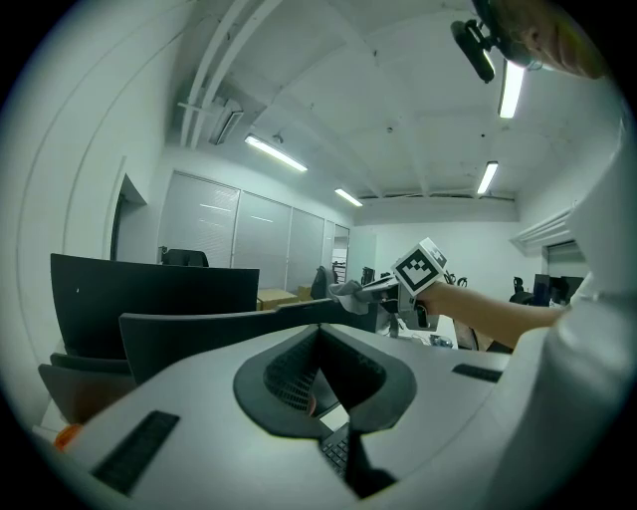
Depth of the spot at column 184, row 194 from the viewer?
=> About 1.808 m
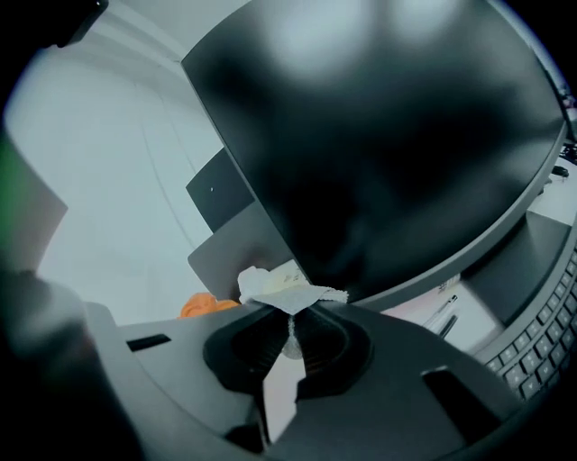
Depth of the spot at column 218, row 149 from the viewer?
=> About 1.364 m
